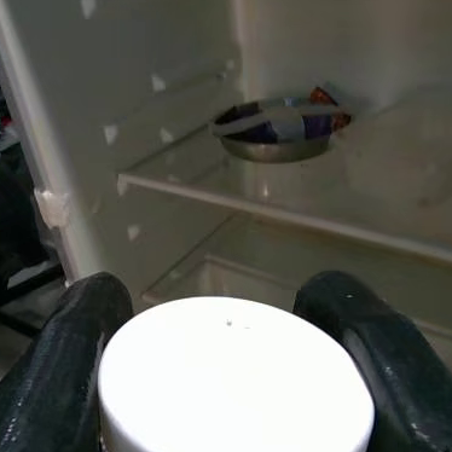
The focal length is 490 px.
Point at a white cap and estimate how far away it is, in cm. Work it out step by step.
Pixel: (233, 404)
Edge pixels: (102, 429), (372, 429)
Apparent span = 372 - 102 = 270 px
Actual span ≈ 3.4 cm
Depth = focal length * actual span / apparent span = 490 * 3.4 / 270 = 6.2 cm
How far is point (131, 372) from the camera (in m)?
0.067
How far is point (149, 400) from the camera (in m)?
0.063
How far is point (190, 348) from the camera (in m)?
0.072
